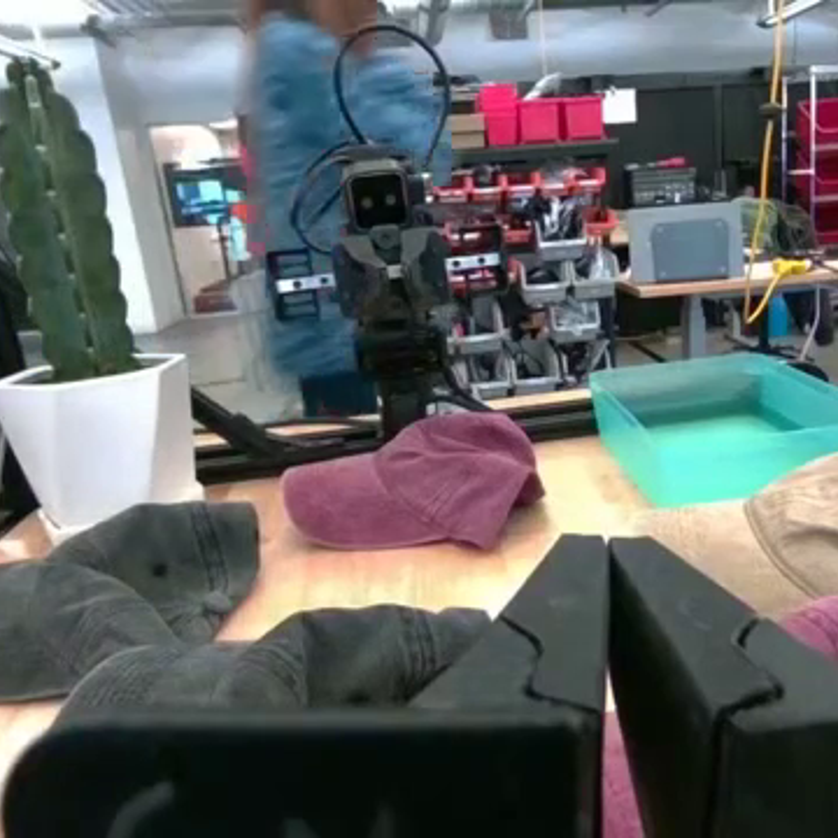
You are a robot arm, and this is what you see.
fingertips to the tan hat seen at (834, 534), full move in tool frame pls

right: 0.157 meters, down: 0.149 meters, forward: 0.277 meters

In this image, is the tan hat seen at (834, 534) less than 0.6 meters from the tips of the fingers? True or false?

true

